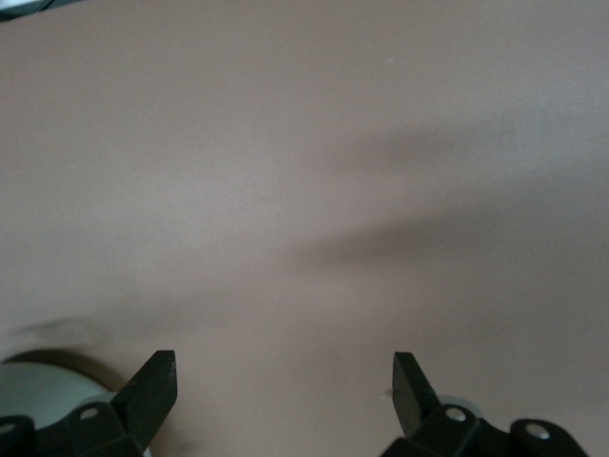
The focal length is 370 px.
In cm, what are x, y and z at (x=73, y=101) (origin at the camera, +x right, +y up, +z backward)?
(-22.4, 12.6, -35.0)

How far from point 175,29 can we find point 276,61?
98 millimetres

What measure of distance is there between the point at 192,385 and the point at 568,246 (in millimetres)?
395

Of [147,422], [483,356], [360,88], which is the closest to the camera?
[147,422]

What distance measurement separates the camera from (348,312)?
1.191 ft

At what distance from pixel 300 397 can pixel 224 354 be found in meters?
0.090

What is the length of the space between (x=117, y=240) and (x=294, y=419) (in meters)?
0.257

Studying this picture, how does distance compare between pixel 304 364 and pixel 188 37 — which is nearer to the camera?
pixel 188 37

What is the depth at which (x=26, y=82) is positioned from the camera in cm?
35.0

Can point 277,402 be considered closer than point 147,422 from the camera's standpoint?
No

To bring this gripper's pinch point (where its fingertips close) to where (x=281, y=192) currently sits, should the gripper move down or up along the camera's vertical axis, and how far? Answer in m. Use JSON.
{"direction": "up", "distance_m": 0.100}

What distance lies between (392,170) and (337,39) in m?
0.128

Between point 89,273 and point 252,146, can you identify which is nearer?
point 252,146

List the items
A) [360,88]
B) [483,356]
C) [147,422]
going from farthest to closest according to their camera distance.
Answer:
[483,356], [360,88], [147,422]

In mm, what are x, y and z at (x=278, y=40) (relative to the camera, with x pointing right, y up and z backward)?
(-26, 174, -332)

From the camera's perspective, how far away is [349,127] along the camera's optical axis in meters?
0.339

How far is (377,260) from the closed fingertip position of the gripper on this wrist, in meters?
0.208

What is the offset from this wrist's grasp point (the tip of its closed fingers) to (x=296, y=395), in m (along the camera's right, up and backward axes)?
(-0.001, -0.106, -0.214)

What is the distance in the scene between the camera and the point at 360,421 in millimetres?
378

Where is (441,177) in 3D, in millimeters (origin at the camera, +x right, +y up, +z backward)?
(123, 51, -340)

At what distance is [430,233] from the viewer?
0.347 m

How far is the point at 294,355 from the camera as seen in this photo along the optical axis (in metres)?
0.373

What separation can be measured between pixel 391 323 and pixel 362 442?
0.437ft

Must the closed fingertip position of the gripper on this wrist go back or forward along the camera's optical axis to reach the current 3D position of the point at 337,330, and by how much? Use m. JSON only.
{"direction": "forward", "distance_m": 0.202}

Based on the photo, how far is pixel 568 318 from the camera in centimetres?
35.1

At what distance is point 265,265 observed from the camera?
361mm

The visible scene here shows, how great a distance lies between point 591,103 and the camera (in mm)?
324
